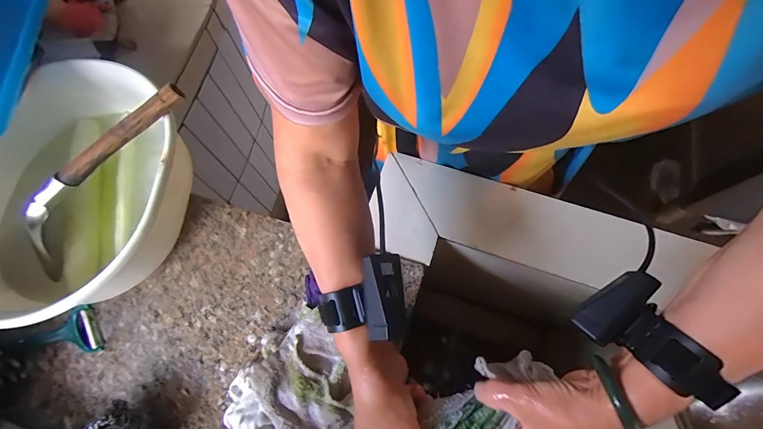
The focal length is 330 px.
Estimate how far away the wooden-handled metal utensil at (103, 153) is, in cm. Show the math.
Edge pixels: (170, 82), (43, 265)
Real size ≈ 26.1 cm
Apparent size = √((170 - 43)² + (265 - 82)²) = 223 px
Depth = focal length · real size / apparent size = 330 · 26.1 / 223 = 38.6 cm
